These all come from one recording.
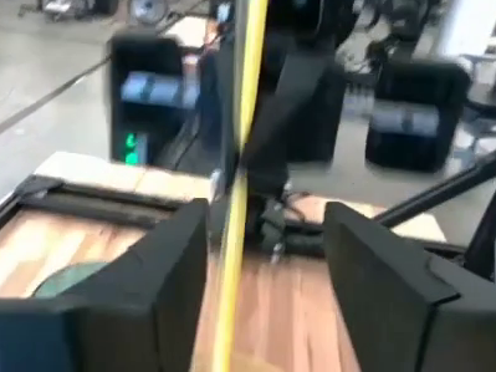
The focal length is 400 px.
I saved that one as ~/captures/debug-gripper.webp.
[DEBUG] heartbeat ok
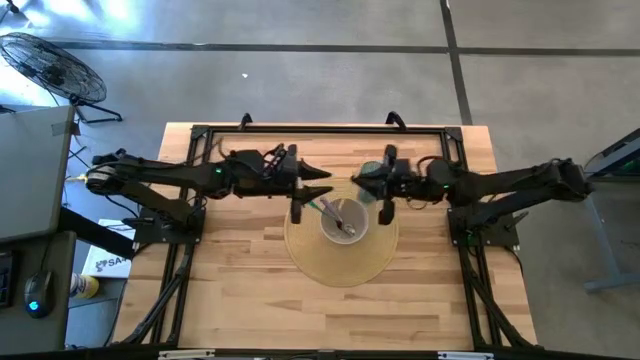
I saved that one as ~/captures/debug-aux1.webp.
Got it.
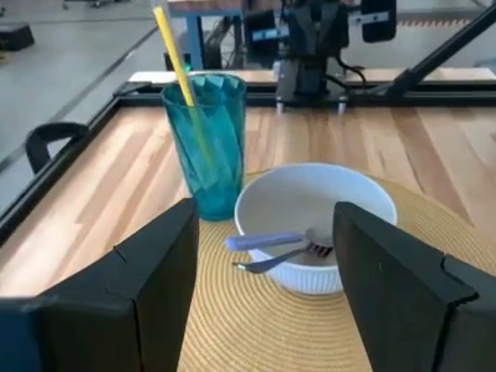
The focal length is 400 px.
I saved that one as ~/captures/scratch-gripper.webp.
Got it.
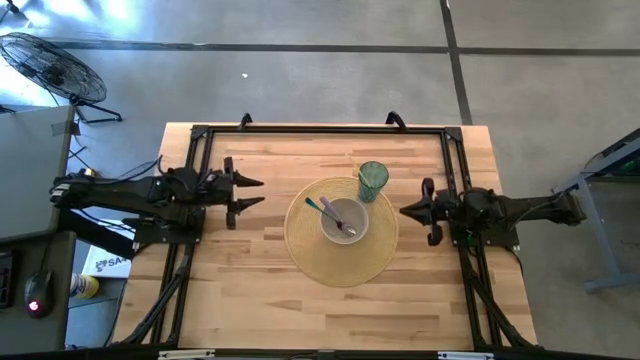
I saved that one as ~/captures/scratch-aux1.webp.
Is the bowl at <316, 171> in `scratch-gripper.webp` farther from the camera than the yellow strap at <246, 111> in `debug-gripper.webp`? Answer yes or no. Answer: yes
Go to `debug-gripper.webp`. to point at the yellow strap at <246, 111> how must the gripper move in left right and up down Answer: left: 7mm, up: 11mm
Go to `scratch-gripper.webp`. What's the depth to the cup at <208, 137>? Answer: 431mm
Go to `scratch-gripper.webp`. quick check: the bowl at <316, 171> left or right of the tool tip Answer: right
